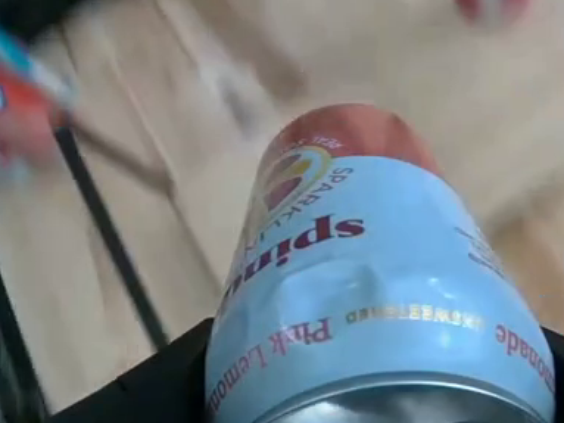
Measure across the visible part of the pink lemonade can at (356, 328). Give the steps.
Real size ~ 5.6 cm
Edges: (212, 328), (539, 328)
Size in the image = 539 - 212 = 327 px
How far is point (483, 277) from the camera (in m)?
0.08
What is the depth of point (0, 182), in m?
0.56
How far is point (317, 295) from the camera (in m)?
0.07
